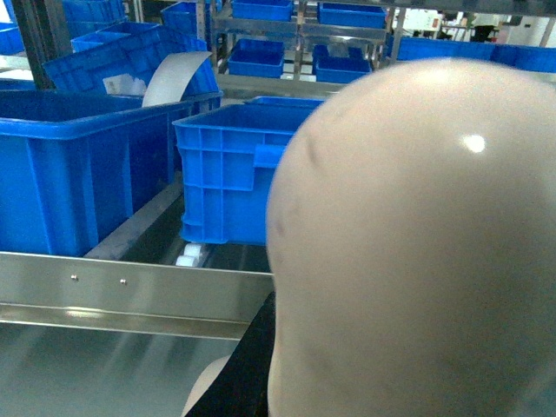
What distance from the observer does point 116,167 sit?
1.537ft

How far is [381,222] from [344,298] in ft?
0.046

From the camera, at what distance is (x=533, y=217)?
0.051 m

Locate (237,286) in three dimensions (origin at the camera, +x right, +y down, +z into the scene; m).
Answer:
(-0.056, 0.081, 0.397)

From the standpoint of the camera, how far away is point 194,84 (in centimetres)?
93.5

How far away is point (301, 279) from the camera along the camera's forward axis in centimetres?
6.2

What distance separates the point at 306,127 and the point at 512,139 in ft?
0.119

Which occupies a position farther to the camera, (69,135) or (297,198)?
(69,135)

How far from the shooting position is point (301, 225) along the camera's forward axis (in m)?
0.062

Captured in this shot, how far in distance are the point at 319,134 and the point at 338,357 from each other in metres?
0.040

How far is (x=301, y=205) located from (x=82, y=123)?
1.269ft

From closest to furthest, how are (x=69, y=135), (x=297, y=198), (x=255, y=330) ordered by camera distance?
1. (x=297, y=198)
2. (x=255, y=330)
3. (x=69, y=135)

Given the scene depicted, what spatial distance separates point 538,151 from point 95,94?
35.75 inches

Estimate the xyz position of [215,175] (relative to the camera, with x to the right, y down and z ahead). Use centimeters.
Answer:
(-9.2, -5.0, 44.8)

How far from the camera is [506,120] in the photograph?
5.4 centimetres

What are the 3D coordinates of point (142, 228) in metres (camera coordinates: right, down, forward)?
(-0.199, 0.018, 0.478)

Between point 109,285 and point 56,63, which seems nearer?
point 109,285

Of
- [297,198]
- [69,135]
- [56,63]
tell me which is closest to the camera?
[297,198]

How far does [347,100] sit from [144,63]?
0.923m

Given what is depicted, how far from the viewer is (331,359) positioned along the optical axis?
6.1 cm

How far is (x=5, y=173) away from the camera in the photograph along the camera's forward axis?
363 mm

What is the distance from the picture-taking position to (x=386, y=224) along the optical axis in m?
0.053
